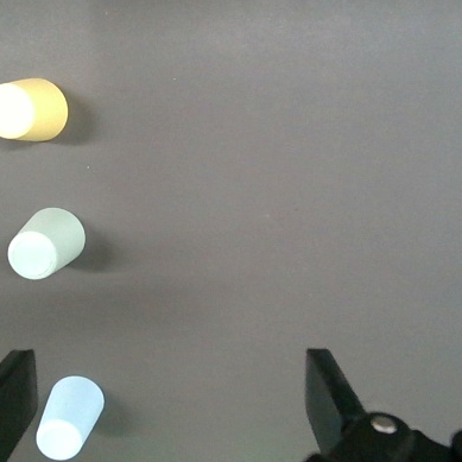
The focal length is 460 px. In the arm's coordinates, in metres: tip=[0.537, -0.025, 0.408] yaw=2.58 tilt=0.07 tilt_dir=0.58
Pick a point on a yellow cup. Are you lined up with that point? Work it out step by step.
Yellow cup: pixel (26, 109)
Going straight down, the gripper lands at: (189, 192)
Offset right in the picture ≈ -0.165 m
Offset up in the picture ≈ 0.101 m
Picture right, in the arm's axes = (cos(yaw), sin(yaw)) = (cos(2.58), sin(2.58)) = (-0.846, 0.533)
Picture up, in the arm's axes = (-sin(yaw), cos(yaw)) = (-0.533, -0.846)
Move = offset right × picture right + offset up × picture up = -0.165 × (-0.846, 0.533) + 0.101 × (-0.533, -0.846) = (0.086, -0.173) m
Target = tip + move = (0.537, -0.025) + (0.086, -0.173) = (0.623, -0.198) m
Distance to move = √(0.086² + (-0.173)²) = 0.193 m
Lined up (within 0.02 m)? 0.193 ≥ 0.02, so no
